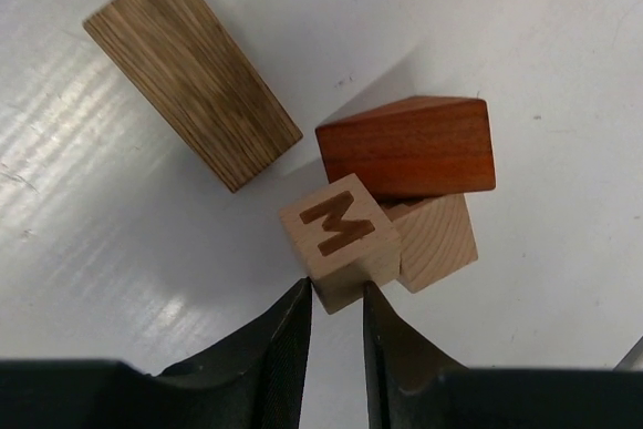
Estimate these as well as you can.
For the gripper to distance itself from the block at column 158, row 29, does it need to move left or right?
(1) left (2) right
2
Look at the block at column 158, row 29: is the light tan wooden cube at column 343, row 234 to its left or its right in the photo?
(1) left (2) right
2
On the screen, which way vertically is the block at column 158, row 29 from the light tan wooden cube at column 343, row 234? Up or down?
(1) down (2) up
2
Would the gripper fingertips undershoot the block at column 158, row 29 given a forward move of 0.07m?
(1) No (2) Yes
1
